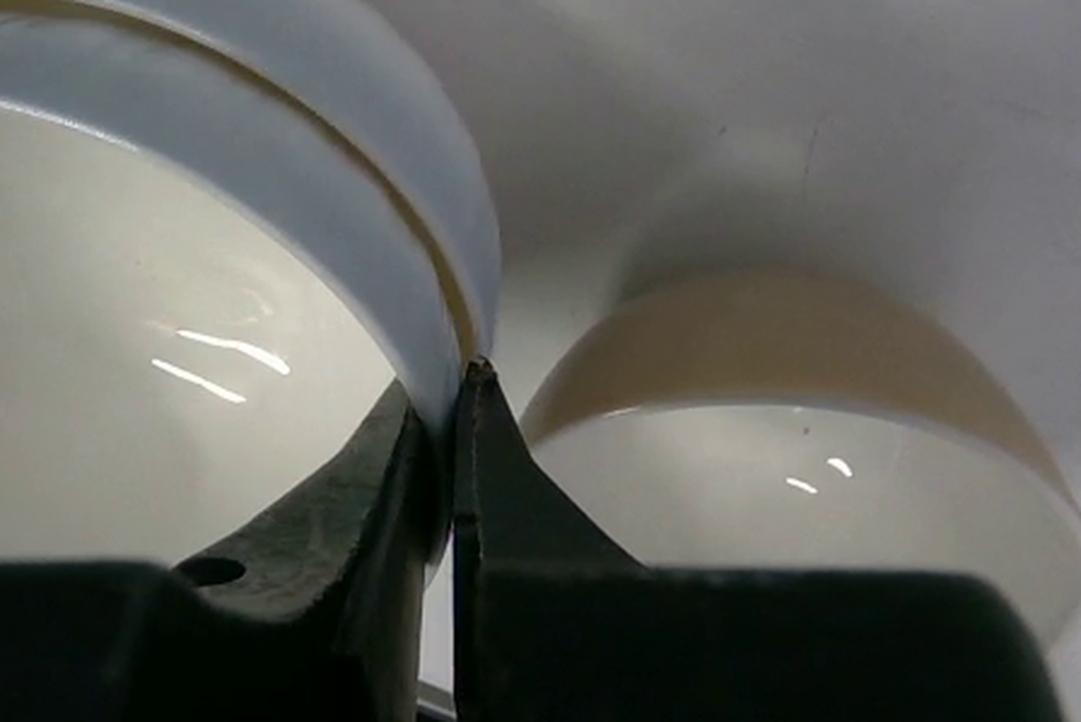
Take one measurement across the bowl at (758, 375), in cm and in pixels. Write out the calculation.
Real size ≈ 9.3 cm
Opposite edges: (545, 381), (1066, 486)
Apparent size = √((1066 - 545)² + (486 - 381)²) = 531 px
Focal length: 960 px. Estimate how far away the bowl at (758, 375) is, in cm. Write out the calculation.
Depth = focal length × real size / apparent size = 960 × 9.3 / 531 = 16.8 cm
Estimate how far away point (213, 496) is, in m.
0.188
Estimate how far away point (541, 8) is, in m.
0.180
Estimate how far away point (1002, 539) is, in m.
0.192
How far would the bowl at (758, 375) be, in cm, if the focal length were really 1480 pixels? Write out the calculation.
Depth = focal length × real size / apparent size = 1480 × 9.3 / 531 = 25.9 cm
